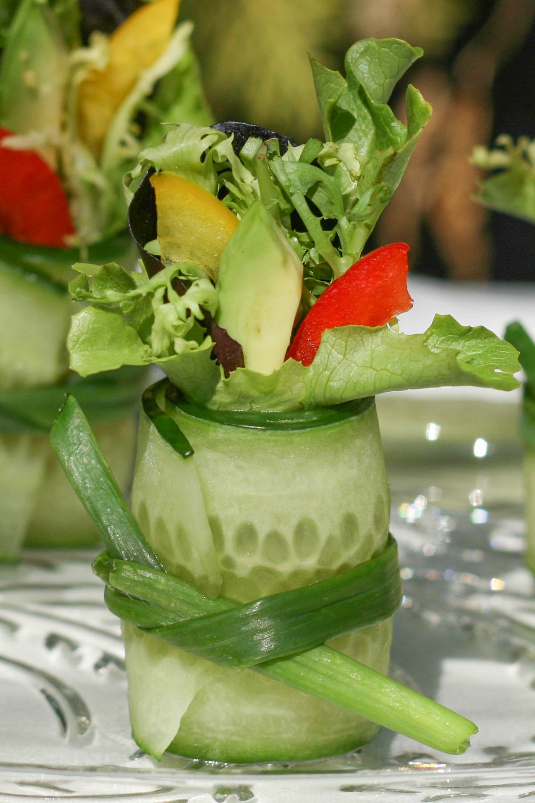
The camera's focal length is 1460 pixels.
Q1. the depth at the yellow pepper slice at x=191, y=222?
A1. Roughly 21.6 cm

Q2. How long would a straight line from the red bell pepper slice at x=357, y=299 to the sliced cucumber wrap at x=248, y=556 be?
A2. Roughly 4.2 cm

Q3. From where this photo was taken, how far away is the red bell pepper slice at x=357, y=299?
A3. Roughly 21.5 cm

